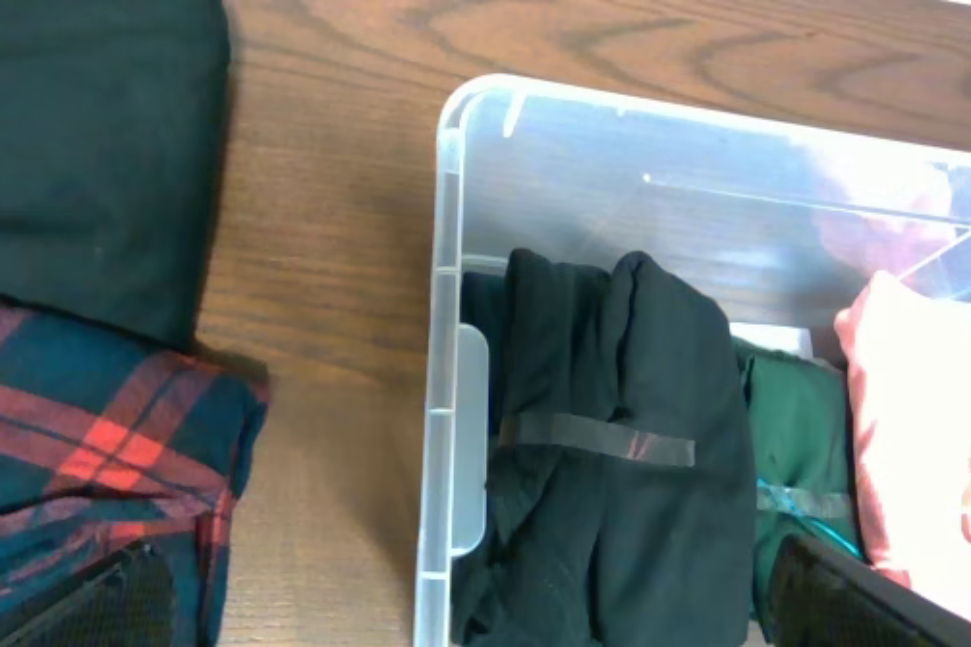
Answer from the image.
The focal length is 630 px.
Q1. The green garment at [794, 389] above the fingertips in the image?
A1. yes

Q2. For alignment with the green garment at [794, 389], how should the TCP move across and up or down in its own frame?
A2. 6.6 inches right; 3.2 inches down

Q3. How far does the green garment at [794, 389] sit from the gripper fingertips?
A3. roughly 10.7 inches

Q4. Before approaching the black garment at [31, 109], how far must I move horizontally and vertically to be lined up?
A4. 8.0 inches left; 1.7 inches up

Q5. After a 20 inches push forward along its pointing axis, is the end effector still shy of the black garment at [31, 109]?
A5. no

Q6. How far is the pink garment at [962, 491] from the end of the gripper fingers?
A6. roughly 12.8 inches

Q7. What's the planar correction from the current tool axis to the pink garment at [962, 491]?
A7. 9.7 inches right; 4.9 inches down

